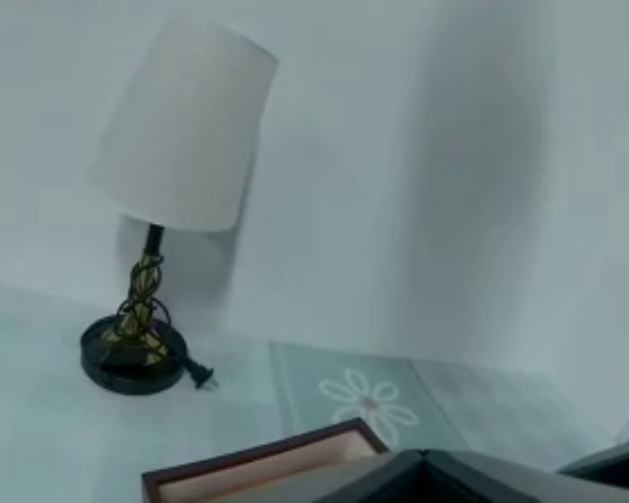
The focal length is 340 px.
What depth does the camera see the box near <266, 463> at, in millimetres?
About 251mm from the camera.
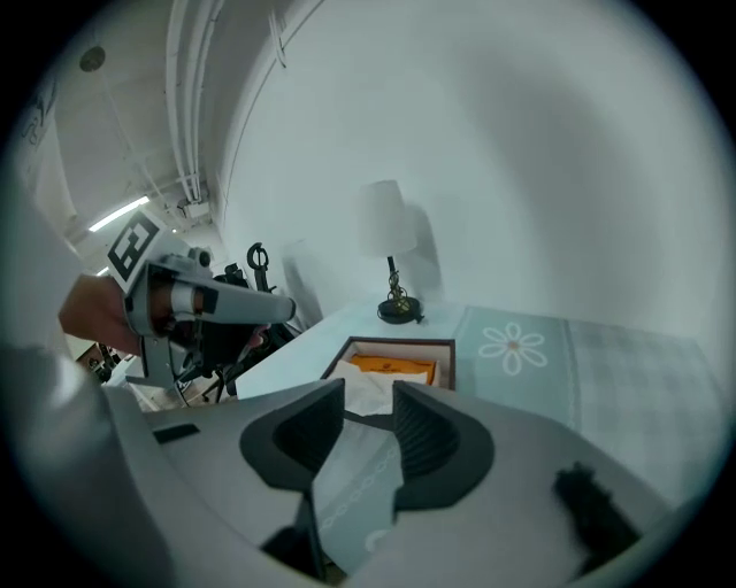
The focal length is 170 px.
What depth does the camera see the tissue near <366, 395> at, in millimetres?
About 205mm from the camera.
